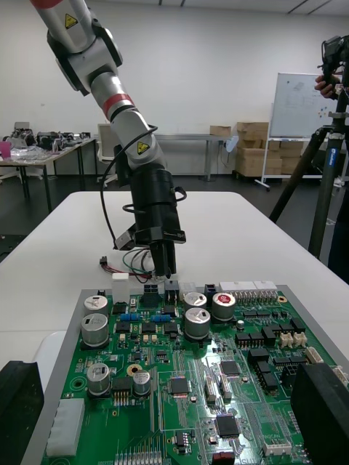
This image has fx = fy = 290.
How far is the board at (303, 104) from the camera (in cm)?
418.6
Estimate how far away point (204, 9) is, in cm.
455.7
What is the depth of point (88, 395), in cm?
15.7
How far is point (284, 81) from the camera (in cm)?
421.7
